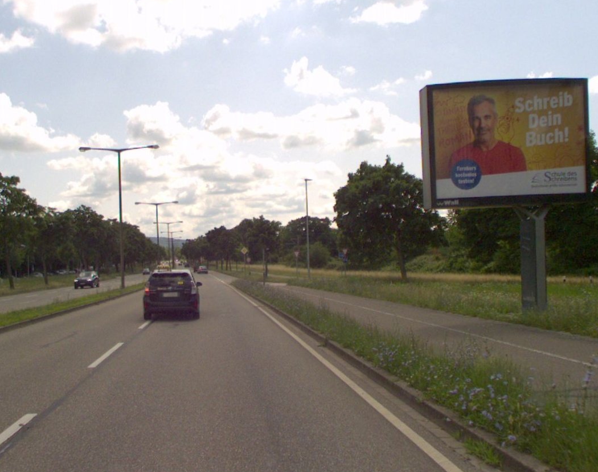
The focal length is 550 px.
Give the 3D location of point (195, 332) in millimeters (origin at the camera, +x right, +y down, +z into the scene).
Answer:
(-2625, 2347, 13207)

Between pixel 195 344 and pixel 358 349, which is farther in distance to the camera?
pixel 195 344

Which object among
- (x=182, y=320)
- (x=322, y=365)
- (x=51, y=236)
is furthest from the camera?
(x=51, y=236)

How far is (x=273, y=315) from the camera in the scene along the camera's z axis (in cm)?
1817

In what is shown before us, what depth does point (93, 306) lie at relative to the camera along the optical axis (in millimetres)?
23118

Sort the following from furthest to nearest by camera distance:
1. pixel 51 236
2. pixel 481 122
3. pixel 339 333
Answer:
1. pixel 51 236
2. pixel 481 122
3. pixel 339 333

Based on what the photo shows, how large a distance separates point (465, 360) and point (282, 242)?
217 feet

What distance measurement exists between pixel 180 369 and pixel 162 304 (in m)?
7.50

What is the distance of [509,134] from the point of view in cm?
1383

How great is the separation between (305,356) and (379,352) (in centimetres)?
218

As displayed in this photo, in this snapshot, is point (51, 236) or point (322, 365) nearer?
point (322, 365)

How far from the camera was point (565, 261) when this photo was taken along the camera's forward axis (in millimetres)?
76697

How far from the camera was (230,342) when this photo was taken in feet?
37.0

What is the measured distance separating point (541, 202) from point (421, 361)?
8601mm

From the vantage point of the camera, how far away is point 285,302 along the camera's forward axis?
18.0m

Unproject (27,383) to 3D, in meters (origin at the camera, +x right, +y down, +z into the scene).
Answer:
(-3.76, 2.01, 7.02)

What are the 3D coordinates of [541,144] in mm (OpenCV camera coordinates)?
(5412, -2038, 13959)

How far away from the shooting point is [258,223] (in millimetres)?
70678

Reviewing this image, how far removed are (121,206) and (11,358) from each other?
97.0 feet

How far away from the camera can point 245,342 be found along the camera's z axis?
11328 millimetres

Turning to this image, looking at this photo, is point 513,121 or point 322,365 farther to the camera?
point 513,121

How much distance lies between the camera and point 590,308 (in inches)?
466

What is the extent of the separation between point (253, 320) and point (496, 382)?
37.2ft
